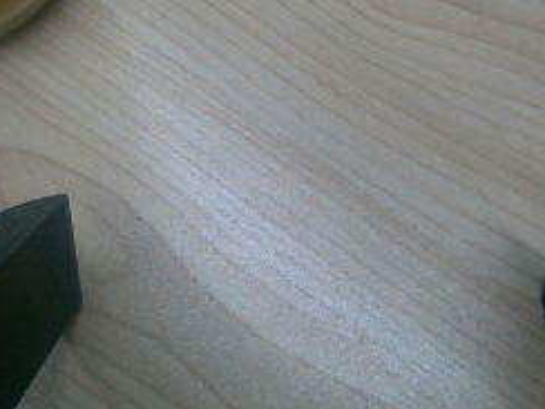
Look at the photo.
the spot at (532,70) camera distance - 4 inches
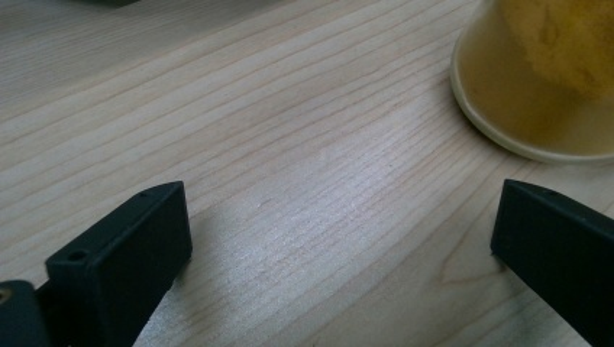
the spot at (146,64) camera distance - 6 inches
